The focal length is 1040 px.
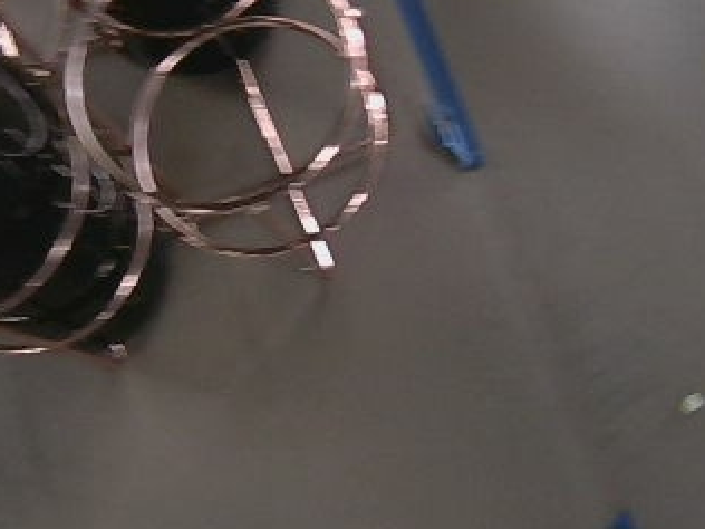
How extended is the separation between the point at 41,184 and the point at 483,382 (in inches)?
6.62

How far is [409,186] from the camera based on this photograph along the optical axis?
15.50 inches

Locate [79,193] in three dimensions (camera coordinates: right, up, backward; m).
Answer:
(-0.088, 0.023, -0.333)

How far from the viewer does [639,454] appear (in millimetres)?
366

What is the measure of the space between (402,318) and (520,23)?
0.413ft

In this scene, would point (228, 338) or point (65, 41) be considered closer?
point (228, 338)

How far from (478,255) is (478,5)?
102 millimetres

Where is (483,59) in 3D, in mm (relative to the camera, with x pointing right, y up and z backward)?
(51, 80, -403)

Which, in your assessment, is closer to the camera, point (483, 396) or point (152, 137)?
point (483, 396)

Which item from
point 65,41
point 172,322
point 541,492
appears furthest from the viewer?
point 65,41

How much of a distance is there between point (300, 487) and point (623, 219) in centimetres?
15.3

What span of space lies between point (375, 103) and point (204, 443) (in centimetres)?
14.4

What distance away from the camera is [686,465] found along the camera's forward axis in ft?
1.194

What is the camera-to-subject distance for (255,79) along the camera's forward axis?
40.8cm

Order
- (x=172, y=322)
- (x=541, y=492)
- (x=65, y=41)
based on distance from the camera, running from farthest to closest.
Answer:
(x=65, y=41) → (x=172, y=322) → (x=541, y=492)

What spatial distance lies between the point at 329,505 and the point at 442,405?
5.4 cm

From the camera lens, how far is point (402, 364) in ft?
1.244

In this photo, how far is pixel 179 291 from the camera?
0.392 m

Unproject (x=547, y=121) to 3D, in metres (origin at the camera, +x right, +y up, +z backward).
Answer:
(0.075, 0.055, -0.395)

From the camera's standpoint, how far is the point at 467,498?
1.205 feet

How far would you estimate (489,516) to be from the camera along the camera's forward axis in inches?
14.38

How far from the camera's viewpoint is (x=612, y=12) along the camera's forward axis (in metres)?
0.403
